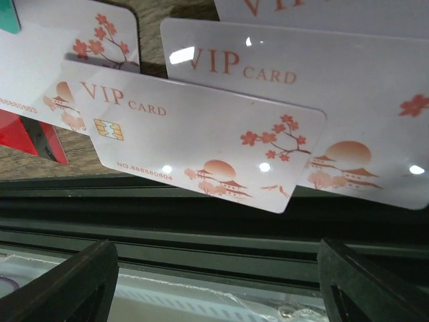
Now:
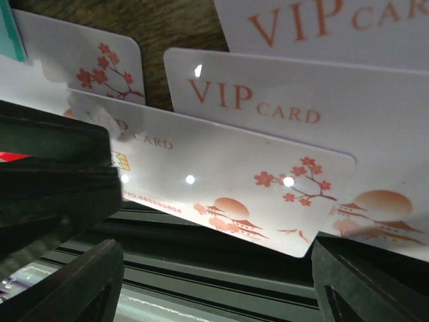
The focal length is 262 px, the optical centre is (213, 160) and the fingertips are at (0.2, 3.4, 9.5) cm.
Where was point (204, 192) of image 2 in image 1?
[194, 157]
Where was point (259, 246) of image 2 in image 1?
[243, 206]
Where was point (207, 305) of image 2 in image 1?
[195, 272]
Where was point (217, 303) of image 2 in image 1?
[205, 269]
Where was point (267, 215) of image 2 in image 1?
[252, 173]
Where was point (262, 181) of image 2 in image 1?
[247, 140]
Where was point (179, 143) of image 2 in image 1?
[172, 109]
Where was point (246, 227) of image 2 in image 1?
[232, 188]
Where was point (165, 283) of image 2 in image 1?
[155, 255]
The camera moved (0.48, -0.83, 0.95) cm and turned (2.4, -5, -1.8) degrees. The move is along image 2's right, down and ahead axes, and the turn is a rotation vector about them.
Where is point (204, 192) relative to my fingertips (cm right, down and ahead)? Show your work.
In image 1: (194, 157)
Lens distortion: small
Without the rotation = (194, 157) rotated by (-2.4, 5, 1.8) degrees = (217, 168)
Shift in y = 168 - 192 = -24 px
Pixels from centre = 168 - 160 = 8 px
Depth = (focal length * move down - pixels from centre * move ahead) / shift = (262 * (-0.83) - 8 * 0.95) / (-24) = (-217.46 - 7.6) / (-24) = -225.06 / (-24) = 9.4 cm
Right of the camera = (x - centre x) * depth / focal length = (204 - 213) * 9.4 / 262 = -0.3 cm
Down from the camera = (y - centre y) * depth / focal length = (192 - 160) * 9.4 / 262 = 1.1 cm
From the fingertips = (right, down, depth) - fingertips = (-0.3, 1.1, 9.4) - (0.2, 3.4, 9.5) = (-0.5, -2.3, -0.1) cm
If I closed now, would that point be between the fingertips? no
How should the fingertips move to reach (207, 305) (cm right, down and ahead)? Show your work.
In image 1: (195, 272)
Lens distortion: small
Without the rotation = (195, 272) rotated by (-2.4, 5, 1.8) degrees = (214, 285)
Shift in y = 285 - 305 = -20 px
Pixels from centre = 285 - 160 = 125 px
Depth = (focal length * move down - pixels from centre * move ahead) / shift = (262 * (-0.83) - 125 * 0.95) / (-20) = (-217.46 - 118.75) / (-20) = -336.21 / (-20) = 16.8 cm
Right of the camera = (x - centre x) * depth / focal length = (207 - 213) * 16.8 / 262 = -0.4 cm
Down from the camera = (y - centre y) * depth / focal length = (305 - 160) * 16.8 / 262 = 9.3 cm
From the fingertips = (right, down, depth) - fingertips = (-0.4, 9.3, 16.8) - (0.2, 3.4, 9.5) = (-0.6, 5.9, 7.3) cm
If I closed now, would that point be between the fingertips? no
